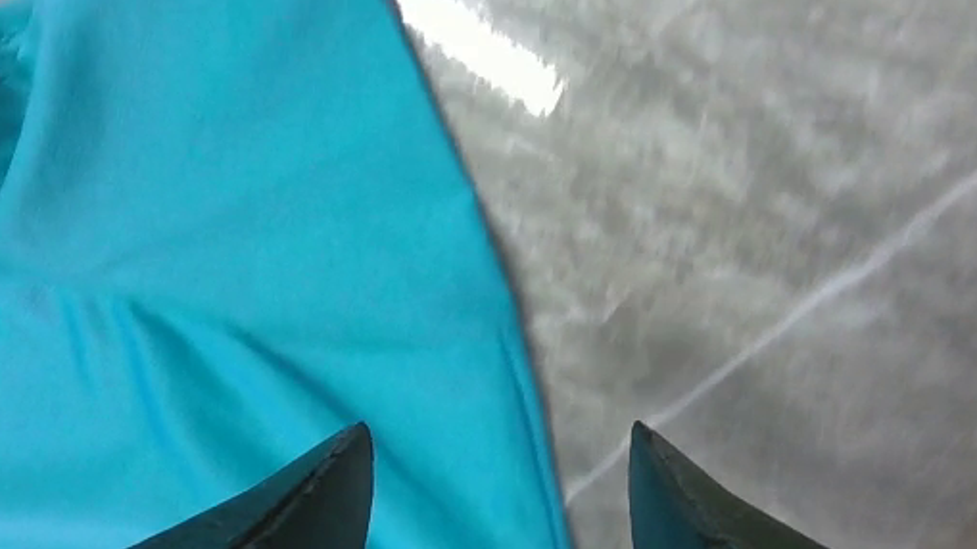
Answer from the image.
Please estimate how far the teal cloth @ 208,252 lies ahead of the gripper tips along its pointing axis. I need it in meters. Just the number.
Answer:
0.074
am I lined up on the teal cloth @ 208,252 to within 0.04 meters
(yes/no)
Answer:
no
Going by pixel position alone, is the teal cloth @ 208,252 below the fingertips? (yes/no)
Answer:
no
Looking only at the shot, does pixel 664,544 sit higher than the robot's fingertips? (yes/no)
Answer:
no
